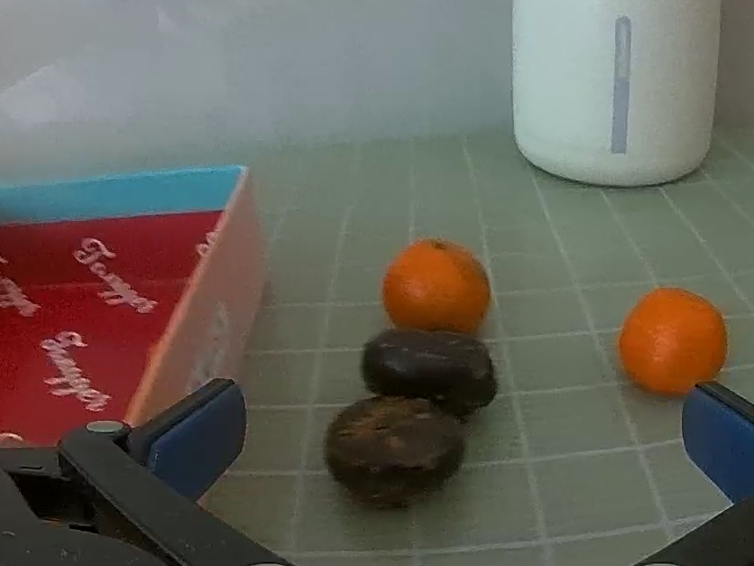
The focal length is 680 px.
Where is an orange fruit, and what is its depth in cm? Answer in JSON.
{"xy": [673, 335], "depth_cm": 22.0}
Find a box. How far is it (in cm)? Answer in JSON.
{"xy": [37, 310], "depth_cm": 28.4}
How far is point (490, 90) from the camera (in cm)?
49.4
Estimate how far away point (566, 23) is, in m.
0.359
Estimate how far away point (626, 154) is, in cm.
37.7
